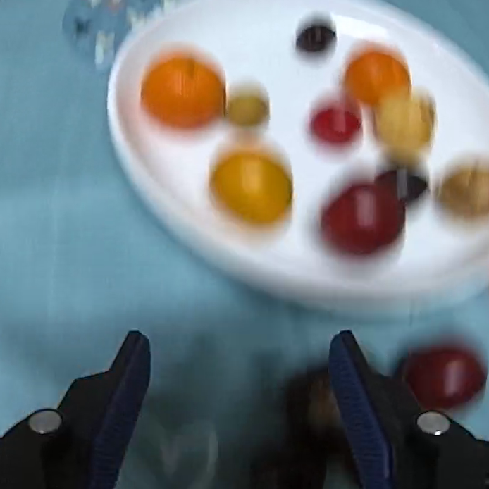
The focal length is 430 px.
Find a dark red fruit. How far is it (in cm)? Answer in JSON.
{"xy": [335, 123], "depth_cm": 22.6}
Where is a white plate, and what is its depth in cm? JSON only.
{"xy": [244, 25], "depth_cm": 28.2}
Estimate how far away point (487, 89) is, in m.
0.26
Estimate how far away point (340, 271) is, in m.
0.20
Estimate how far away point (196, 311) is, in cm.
18.7
